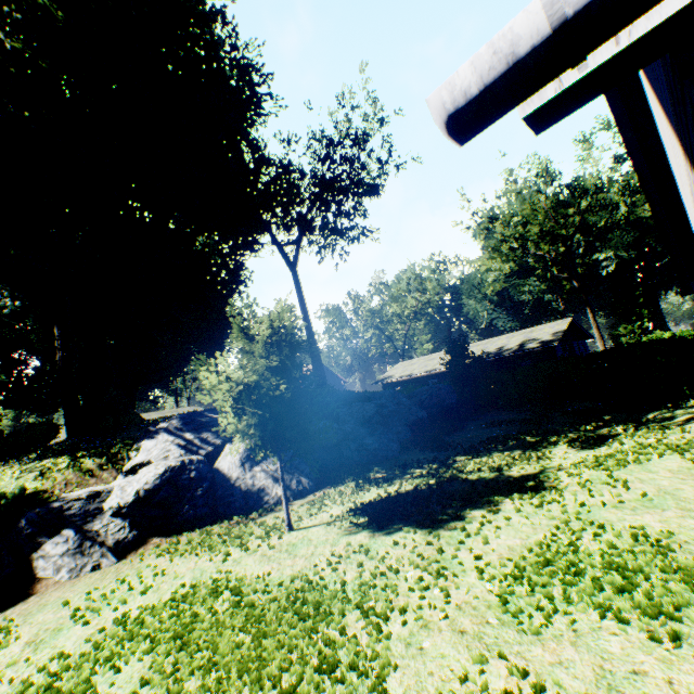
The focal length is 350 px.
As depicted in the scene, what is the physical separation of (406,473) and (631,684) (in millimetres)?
7840

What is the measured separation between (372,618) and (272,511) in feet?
18.5

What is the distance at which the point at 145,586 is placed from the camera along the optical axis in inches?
228

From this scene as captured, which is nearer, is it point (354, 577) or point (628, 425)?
point (354, 577)

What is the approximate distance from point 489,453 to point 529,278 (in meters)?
76.6

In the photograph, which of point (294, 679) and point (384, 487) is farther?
point (384, 487)

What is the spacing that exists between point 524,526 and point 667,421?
6869 mm

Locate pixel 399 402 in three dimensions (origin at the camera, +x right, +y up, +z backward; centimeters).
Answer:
(295, -314, -1948)

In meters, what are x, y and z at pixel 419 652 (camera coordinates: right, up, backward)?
(0.68, -2.89, -3.29)

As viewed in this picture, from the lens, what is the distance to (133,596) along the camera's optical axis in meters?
5.64

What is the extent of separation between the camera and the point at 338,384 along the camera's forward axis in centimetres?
7088

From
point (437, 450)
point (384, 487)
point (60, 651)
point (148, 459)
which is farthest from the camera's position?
point (437, 450)

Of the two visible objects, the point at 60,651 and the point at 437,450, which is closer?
the point at 60,651

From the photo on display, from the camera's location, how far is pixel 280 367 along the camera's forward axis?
786 cm

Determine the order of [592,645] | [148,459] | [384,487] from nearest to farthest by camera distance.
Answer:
[592,645] < [384,487] < [148,459]

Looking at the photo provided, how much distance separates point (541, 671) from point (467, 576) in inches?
64.3

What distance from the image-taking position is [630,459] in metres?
6.59

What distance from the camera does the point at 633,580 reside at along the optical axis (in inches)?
134

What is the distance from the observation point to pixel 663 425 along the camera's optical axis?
28.6 ft

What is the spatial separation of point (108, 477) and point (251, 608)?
7851 millimetres

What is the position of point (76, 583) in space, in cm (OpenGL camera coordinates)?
(-521, -456, -668)

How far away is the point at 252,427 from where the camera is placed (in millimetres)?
6715

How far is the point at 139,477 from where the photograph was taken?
30.4 ft
